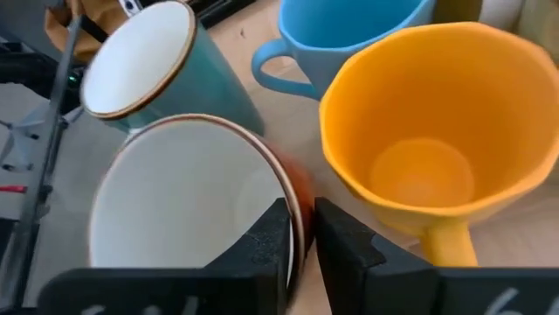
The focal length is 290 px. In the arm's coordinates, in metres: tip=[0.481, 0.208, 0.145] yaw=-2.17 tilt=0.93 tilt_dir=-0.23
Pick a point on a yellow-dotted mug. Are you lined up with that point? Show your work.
Yellow-dotted mug: at (439, 104)
Going straight down, the gripper lands at: (304, 208)
Offset right in the image ≈ 0.063 m
Offset up in the image ≈ 0.069 m
Image right, in the arm's axes = (cos(yaw), sin(yaw)) = (cos(-2.17), sin(-2.17)) = (-0.564, -0.826)
Image up, in the arm's axes = (-sin(yaw), cos(yaw)) = (0.826, -0.564)
Move = offset right * image right + offset up * image up = 0.063 * (-0.564, -0.826) + 0.069 * (0.826, -0.564) = (0.021, -0.091) m
Goal = tip + move = (0.481, 0.208) + (0.021, -0.091) = (0.502, 0.117) m
Length of the move = sqrt(0.021^2 + (-0.091)^2) = 0.093 m
Lined up (within 0.02 m)? 0.093 >= 0.02, so no
